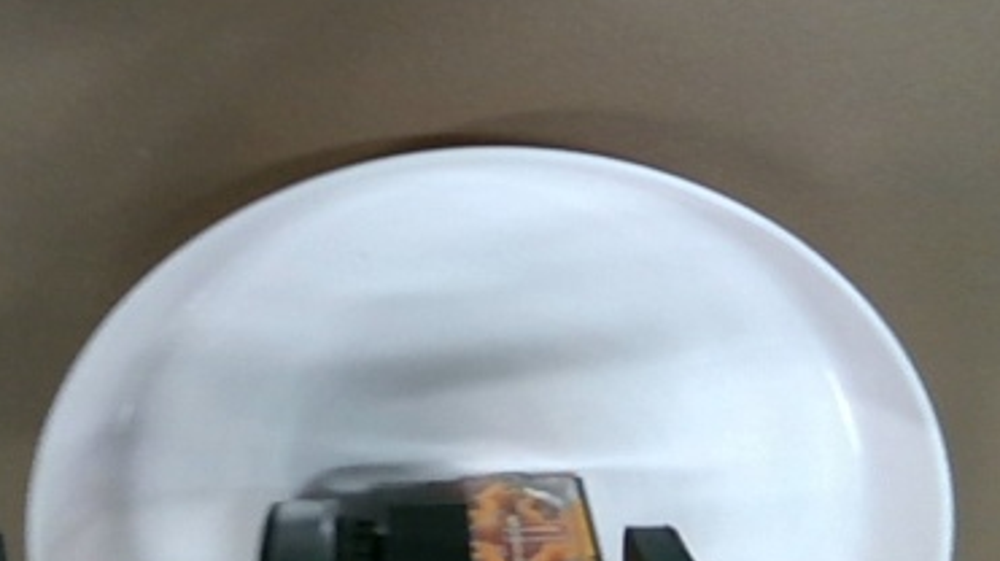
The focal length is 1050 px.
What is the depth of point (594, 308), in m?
0.207
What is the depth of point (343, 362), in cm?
21.3
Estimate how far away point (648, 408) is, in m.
0.215
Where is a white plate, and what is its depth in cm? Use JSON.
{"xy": [475, 306], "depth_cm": 20.8}
